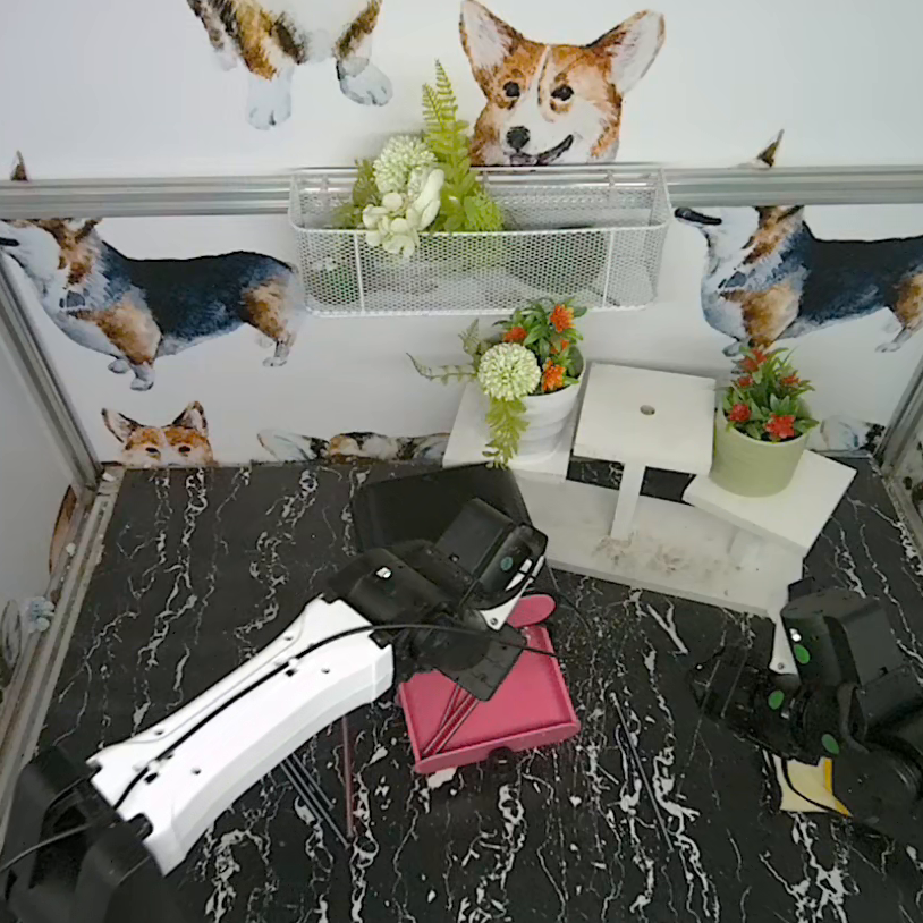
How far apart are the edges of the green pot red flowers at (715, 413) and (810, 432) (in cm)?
9.9
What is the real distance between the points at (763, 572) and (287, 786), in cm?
64.9
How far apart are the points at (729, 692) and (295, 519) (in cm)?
68.4
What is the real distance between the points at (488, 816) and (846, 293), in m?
0.79
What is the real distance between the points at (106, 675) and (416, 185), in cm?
67.1
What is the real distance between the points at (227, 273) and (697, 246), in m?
0.57
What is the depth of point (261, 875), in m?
0.87
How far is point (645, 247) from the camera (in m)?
0.98
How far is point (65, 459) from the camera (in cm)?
121.4
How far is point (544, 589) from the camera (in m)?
0.88
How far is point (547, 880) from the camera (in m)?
0.86
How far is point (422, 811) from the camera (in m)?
0.91
